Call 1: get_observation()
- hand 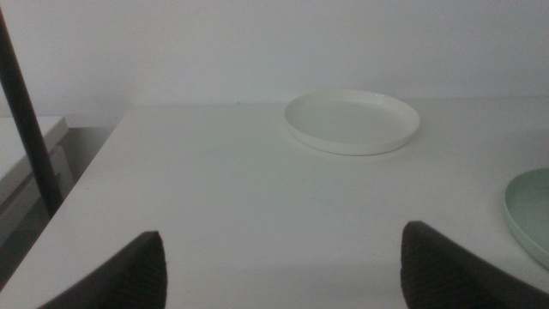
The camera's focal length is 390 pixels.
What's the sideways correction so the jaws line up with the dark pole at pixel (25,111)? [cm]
Approximately 25.8 cm to the left.
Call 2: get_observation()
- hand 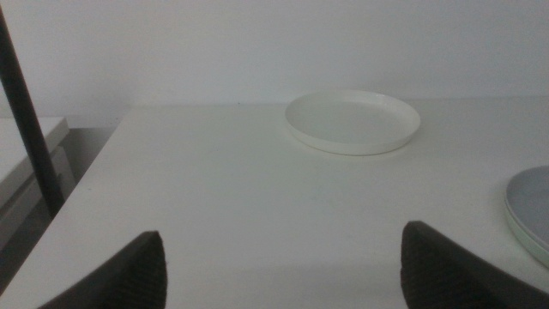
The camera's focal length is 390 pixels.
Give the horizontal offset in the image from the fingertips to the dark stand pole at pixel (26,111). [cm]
It comes to 25.7 cm to the left.
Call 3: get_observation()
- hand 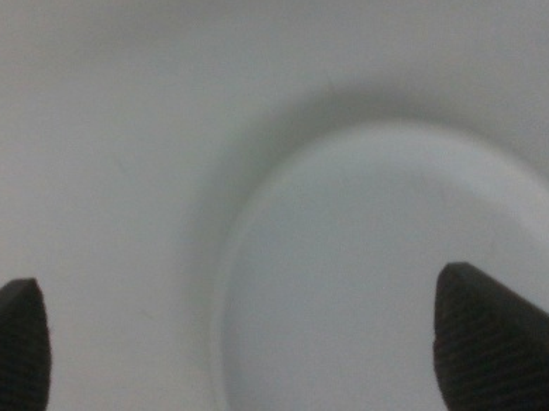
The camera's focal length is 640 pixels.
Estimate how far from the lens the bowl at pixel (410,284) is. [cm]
29.7 cm from the camera.
